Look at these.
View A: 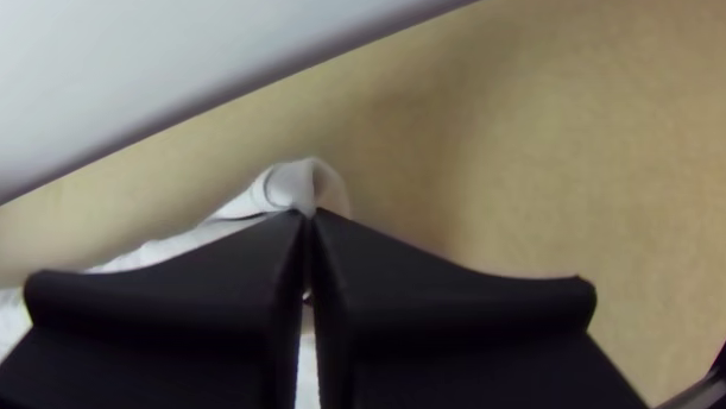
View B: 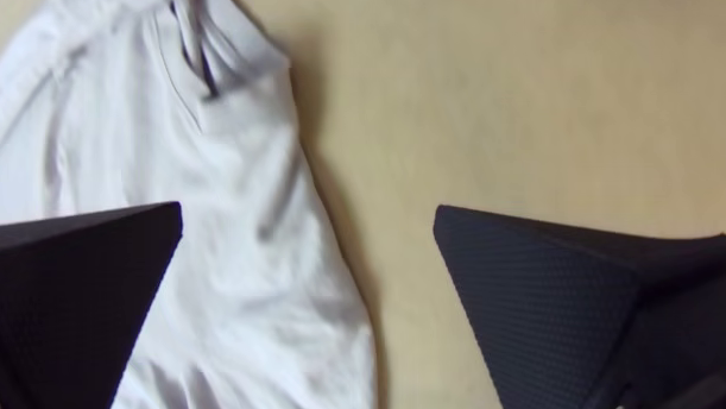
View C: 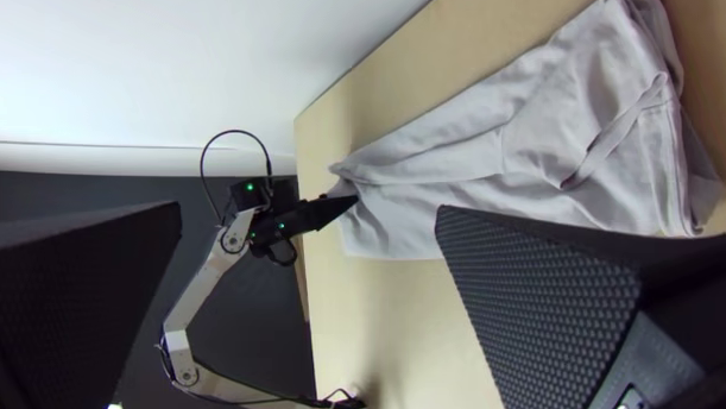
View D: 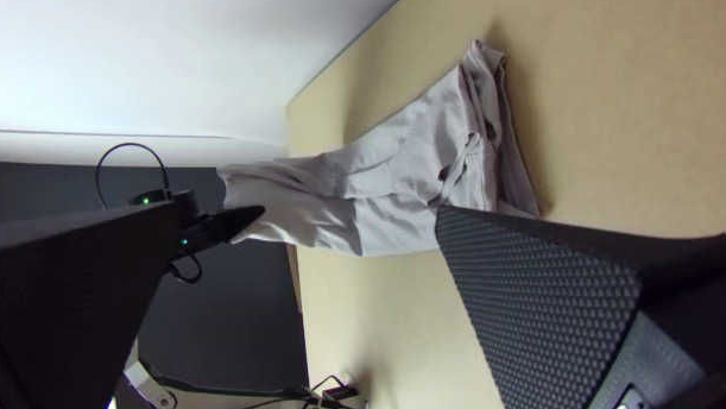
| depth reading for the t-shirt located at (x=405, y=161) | 52.5 centimeters |
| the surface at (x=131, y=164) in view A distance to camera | 25.9 centimeters |
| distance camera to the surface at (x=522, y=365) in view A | 4.2 centimeters |
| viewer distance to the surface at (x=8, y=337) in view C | 4.1 centimeters |
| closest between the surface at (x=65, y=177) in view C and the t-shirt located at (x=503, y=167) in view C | the t-shirt located at (x=503, y=167) in view C |
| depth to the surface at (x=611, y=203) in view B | 18.9 centimeters |
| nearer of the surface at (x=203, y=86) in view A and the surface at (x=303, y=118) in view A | the surface at (x=303, y=118) in view A |
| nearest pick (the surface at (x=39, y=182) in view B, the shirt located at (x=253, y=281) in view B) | the shirt located at (x=253, y=281) in view B |
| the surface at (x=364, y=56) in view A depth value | 21.6 centimeters |
